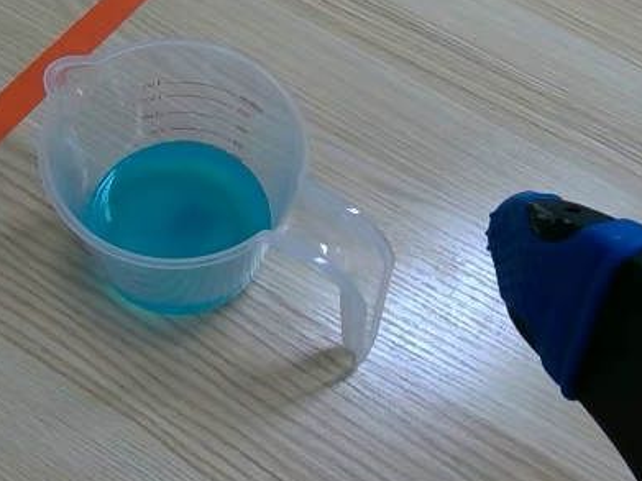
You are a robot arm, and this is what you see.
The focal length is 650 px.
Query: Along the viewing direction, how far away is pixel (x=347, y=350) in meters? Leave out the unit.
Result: 0.291
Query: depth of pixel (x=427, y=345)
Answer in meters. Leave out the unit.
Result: 0.299
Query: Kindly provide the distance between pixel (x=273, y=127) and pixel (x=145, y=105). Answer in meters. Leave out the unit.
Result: 0.052
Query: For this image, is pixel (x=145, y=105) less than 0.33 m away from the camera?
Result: Yes
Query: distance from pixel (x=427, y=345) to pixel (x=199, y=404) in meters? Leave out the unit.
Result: 0.105
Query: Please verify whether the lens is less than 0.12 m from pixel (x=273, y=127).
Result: No
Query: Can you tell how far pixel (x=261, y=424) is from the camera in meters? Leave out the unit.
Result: 0.272
